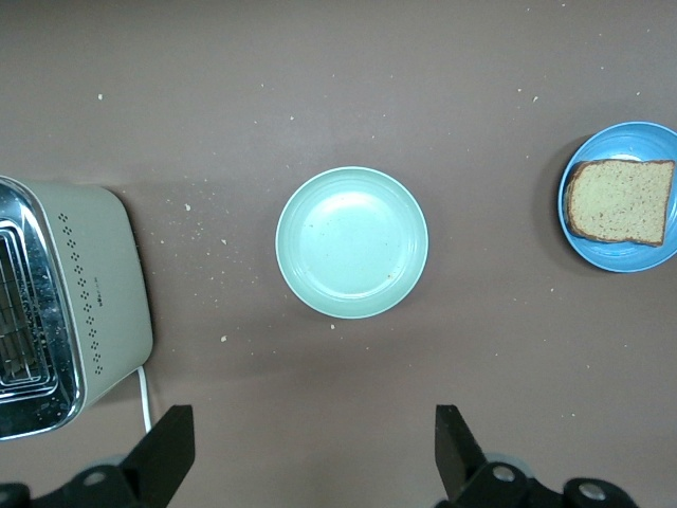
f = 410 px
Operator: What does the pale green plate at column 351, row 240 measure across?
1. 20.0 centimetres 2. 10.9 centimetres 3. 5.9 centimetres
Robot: 1
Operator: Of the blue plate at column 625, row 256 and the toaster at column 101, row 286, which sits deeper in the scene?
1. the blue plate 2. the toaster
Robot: 1
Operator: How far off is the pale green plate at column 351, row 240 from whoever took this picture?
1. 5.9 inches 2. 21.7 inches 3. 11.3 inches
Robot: 2
